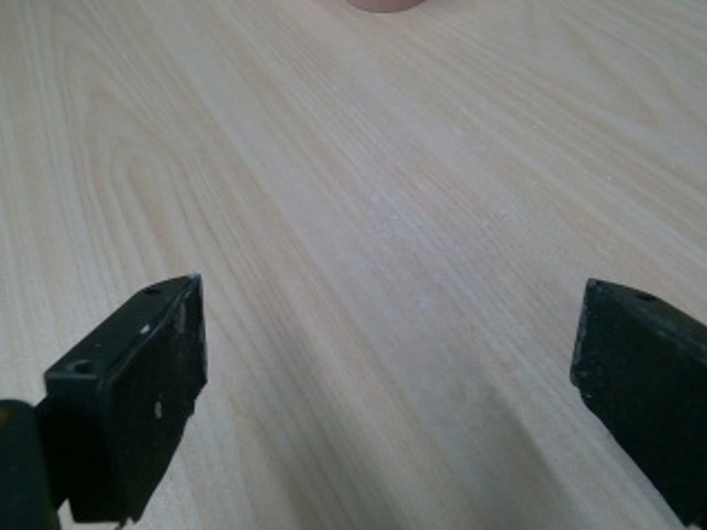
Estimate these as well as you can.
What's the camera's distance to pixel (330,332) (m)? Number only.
0.139
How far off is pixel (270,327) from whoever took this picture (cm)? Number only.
14.0
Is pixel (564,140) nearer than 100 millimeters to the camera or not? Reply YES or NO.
NO.
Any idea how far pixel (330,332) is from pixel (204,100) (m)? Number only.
0.115
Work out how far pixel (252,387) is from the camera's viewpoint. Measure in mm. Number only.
131
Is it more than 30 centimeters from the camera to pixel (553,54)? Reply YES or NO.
NO.
